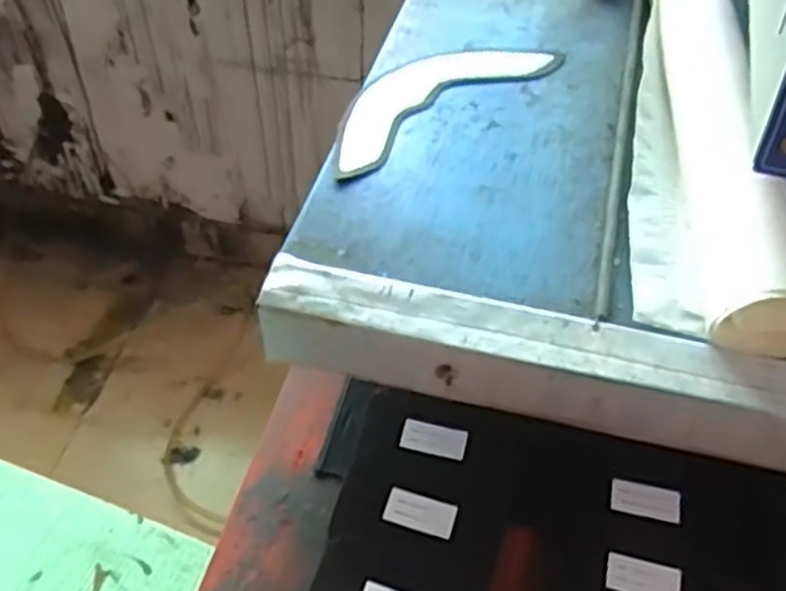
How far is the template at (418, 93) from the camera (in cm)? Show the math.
Edge pixels: (336, 178), (561, 54)
Real size ~ 17.7 cm
Apparent size = sqrt((561 - 336)**2 + (178 - 54)**2) = 257 px
Focal length ~ 820 px
Depth = focal length * real size / apparent size = 820 * 17.7 / 257 = 56.5 cm
